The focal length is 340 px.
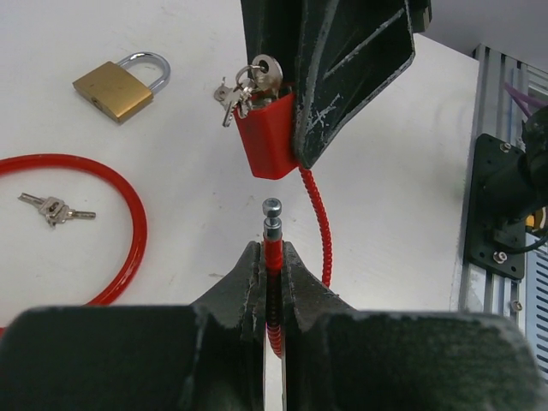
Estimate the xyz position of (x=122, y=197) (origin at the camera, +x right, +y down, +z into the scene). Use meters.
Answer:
(-0.149, -0.011, 0.327)

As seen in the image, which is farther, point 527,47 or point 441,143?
point 527,47

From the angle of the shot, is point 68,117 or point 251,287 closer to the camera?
point 251,287

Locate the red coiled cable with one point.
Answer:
(324,232)

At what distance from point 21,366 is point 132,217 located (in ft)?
0.99

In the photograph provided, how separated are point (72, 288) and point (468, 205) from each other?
437 millimetres

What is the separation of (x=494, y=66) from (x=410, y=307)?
45.4cm

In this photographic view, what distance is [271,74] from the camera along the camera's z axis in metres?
0.13

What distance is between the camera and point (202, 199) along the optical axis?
0.34 meters

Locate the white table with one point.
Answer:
(385, 257)

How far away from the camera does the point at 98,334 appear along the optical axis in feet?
0.11

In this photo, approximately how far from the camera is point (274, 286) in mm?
97

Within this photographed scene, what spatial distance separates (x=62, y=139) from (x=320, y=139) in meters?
0.31

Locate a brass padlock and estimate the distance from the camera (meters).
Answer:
(116,88), 0.359 meters

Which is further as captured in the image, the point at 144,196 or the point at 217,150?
the point at 217,150

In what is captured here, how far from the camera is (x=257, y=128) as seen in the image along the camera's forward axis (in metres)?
0.13

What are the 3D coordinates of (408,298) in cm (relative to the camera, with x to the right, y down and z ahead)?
(13.8, 9.2, 34.3)

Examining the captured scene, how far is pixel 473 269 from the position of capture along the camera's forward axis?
1.228 ft

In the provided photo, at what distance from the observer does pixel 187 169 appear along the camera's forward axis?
0.35 m

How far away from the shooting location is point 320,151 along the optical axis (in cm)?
14.3
